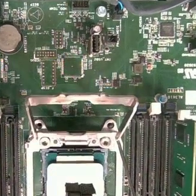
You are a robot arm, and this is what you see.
The z-distance from the camera to pixel (178, 91) is 20.2 centimeters.
From the look of it, pixel (142, 165) is 19.7 centimeters from the camera.
The distance from the camera to the green motherboard near (72, 44) is 18.7 centimeters.
